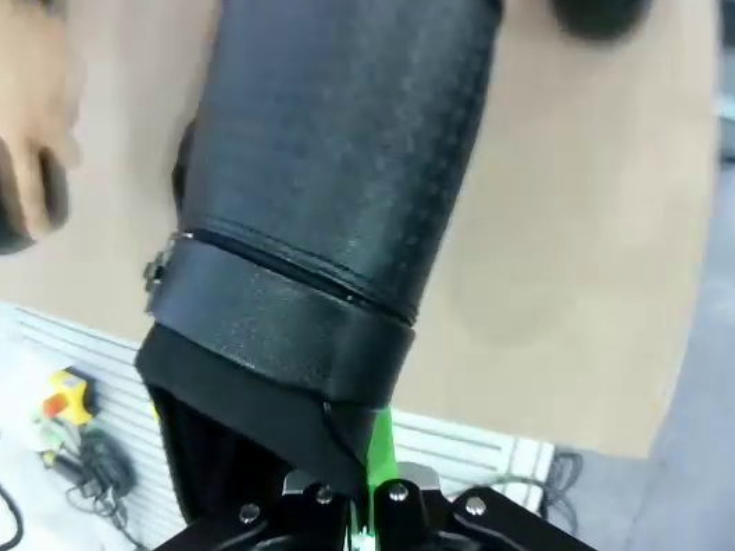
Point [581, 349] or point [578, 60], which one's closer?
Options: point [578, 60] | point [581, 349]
point [578, 60]
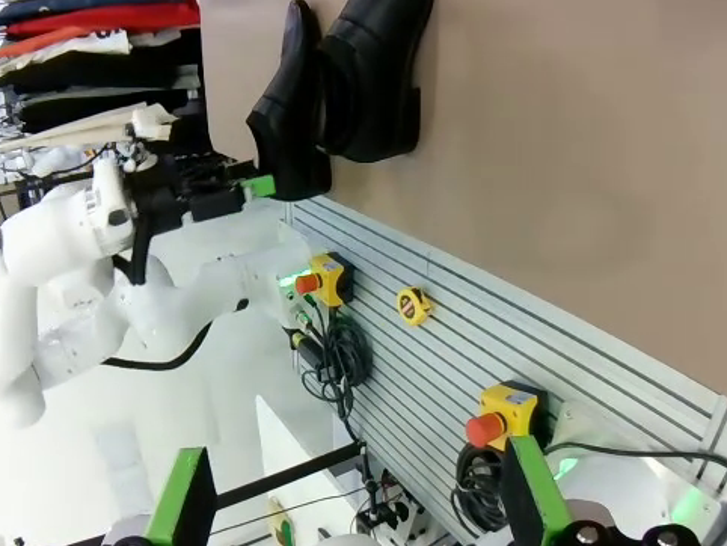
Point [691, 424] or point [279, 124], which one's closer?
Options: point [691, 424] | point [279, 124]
point [691, 424]
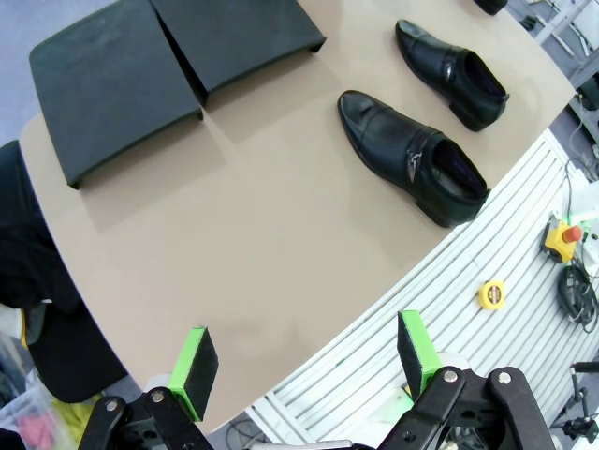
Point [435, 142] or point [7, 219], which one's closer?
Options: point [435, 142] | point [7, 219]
point [435, 142]
